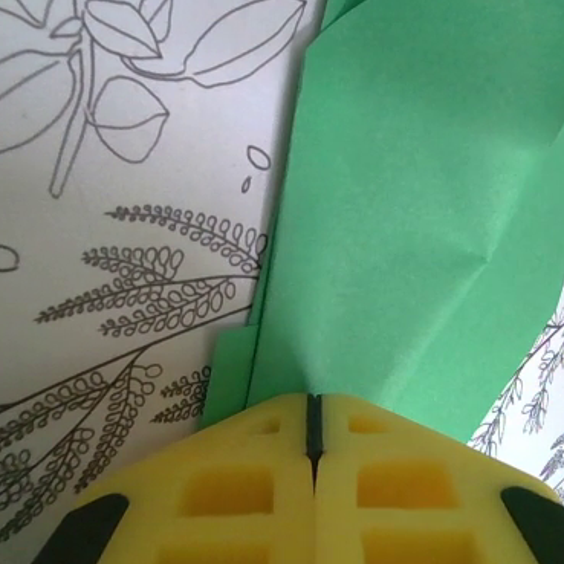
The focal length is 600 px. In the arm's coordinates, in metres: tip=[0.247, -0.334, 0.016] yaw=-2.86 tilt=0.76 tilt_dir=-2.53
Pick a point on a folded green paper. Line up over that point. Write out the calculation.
Folded green paper: at (450, 220)
Going straight down, the gripper lands at: (300, 415)
Offset right in the picture ≈ 0.022 m
Offset up in the picture ≈ 0.031 m
Picture right, in the arm's axes = (cos(yaw), sin(yaw)) = (cos(-2.86), sin(-2.86)) = (-0.961, -0.278)
Picture up, in the arm's axes = (-sin(yaw), cos(yaw)) = (0.278, -0.961)
Move = offset right * picture right + offset up * picture up = 0.022 * (-0.961, -0.278) + 0.031 * (0.278, -0.961) = (-0.013, -0.036) m
New position = tip + move = (0.247, -0.334) + (-0.013, -0.036) = (0.234, -0.370) m
Length of the move = sqrt((-0.013)^2 + (-0.036)^2) = 0.038 m
Already lined up (within 0.02 m)? 0.038 >= 0.02, so no
